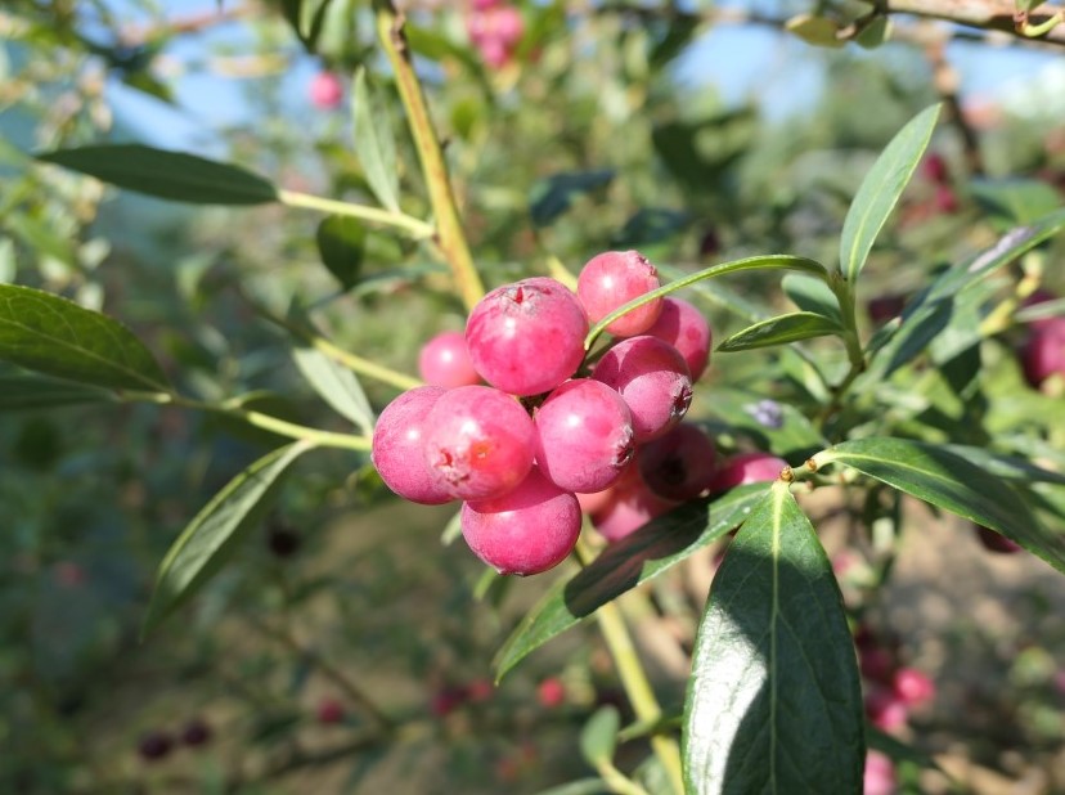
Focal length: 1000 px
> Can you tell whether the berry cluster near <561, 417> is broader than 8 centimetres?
No.
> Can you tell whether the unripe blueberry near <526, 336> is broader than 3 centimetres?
No.
